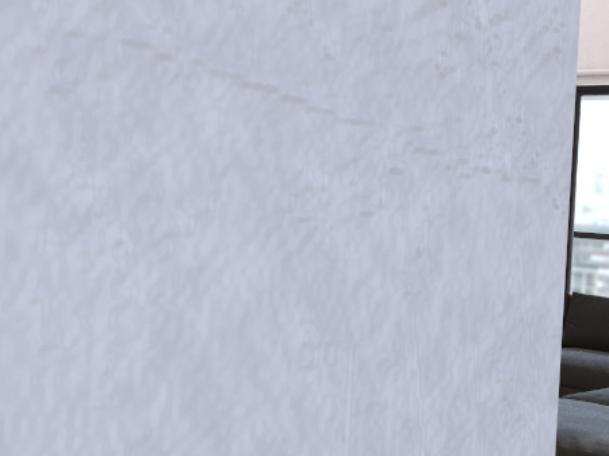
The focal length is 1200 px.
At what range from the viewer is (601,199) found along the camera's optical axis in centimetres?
824

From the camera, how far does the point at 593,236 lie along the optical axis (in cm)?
828

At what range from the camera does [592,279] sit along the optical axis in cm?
829

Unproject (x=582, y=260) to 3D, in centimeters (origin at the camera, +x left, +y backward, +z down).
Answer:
(-188, -834, 22)

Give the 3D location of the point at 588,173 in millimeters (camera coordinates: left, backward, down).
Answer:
(-1912, -8306, -370)

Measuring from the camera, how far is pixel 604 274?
27.0 feet

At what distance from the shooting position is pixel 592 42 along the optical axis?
323 inches

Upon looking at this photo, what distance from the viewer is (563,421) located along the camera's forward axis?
5.00m

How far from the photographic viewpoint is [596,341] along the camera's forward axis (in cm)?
755

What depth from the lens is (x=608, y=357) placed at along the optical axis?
708 centimetres

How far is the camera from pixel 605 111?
8221mm
